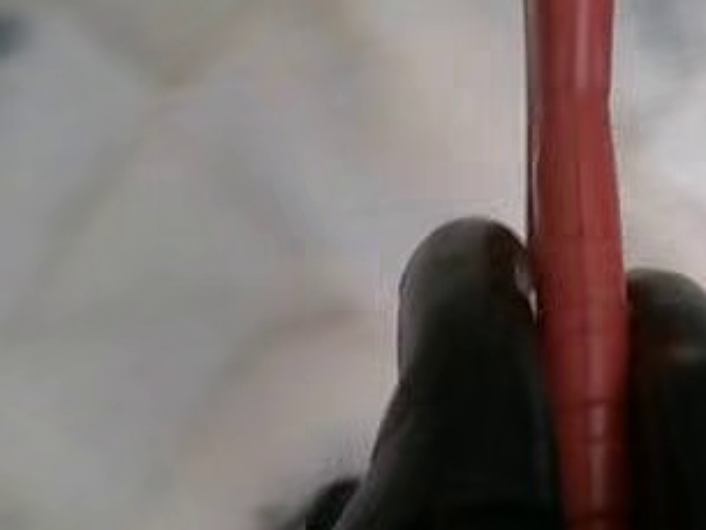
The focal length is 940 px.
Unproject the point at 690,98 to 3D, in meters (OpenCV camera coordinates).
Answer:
(0.230, -0.113, 0.624)

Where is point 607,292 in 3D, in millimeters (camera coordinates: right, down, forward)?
(21, 2, 74)

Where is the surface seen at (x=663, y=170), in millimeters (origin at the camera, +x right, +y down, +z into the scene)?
(208, -64, 615)

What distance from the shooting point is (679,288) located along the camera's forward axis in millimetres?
77

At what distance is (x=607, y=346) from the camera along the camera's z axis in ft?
0.237

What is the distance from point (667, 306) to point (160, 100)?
637 mm

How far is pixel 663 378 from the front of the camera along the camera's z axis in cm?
6.6

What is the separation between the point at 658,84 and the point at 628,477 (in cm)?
60.4

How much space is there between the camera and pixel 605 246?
0.076 m

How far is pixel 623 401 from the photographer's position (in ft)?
0.232

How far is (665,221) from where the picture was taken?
0.609 metres

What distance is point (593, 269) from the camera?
0.075 meters

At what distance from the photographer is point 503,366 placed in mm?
66

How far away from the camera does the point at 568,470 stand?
0.221ft
